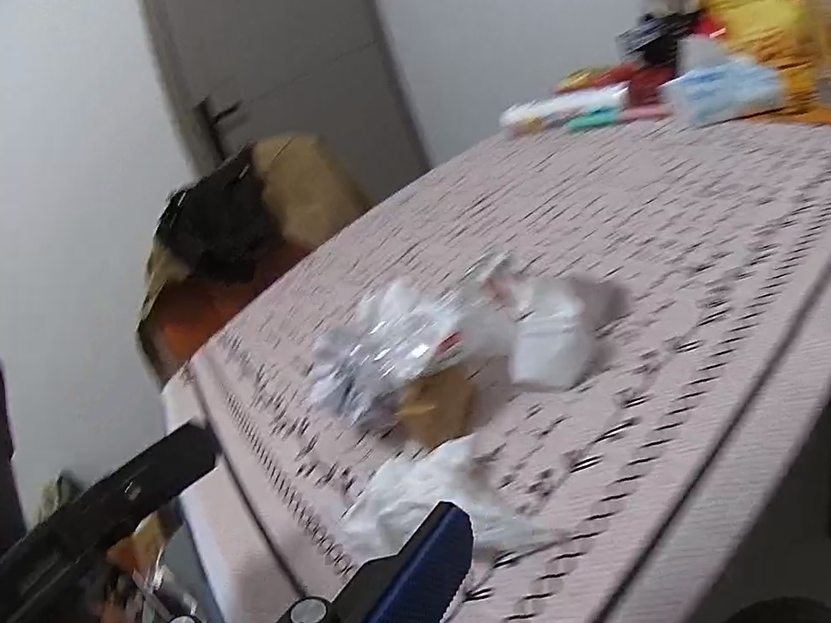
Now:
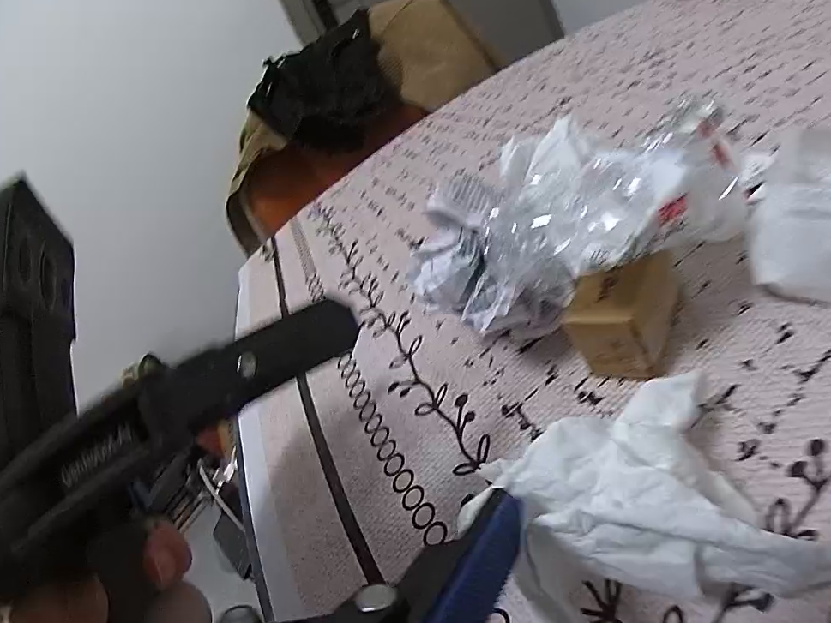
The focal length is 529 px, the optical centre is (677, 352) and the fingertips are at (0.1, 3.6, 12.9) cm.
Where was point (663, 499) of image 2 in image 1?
[438, 495]
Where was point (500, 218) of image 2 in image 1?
[360, 352]
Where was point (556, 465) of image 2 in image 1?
[386, 483]
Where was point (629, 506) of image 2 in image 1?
[422, 500]
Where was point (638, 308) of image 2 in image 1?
[439, 402]
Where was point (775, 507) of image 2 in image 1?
[521, 509]
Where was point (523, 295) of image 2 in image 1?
[376, 399]
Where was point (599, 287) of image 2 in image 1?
[418, 391]
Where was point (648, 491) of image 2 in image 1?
[432, 490]
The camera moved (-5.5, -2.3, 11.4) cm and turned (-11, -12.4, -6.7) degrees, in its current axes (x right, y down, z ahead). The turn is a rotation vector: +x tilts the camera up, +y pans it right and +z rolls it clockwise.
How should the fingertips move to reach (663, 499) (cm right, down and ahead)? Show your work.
Same point in image 1: (438, 495)
Lens distortion: too large to triangulate
Depth by eye ~ 11.4 cm
Right of the camera = (x - centre x) * depth / focal length = (663 - 677) * 11.4 / 529 = -0.3 cm
Down from the camera = (y - centre y) * depth / focal length = (499 - 352) * 11.4 / 529 = 3.2 cm
From the fingertips = (right, down, depth) - fingertips = (-0.3, 3.2, 11.4) - (0.1, 3.6, 12.9) = (-0.4, -0.4, -1.5) cm
Would the fingertips close on that exact spot? yes
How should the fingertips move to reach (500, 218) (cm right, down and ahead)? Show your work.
Same point in image 1: (360, 352)
Lens distortion: too large to triangulate
Depth by eye ~ 17.7 cm
Right of the camera ~ -6.3 cm
Down from the camera ~ -4.8 cm
From the fingertips = (right, down, depth) - fingertips = (-6.3, -4.8, 17.7) - (0.1, 3.6, 12.9) = (-6.4, -8.4, 4.8) cm
Would the fingertips close on that exact spot? no
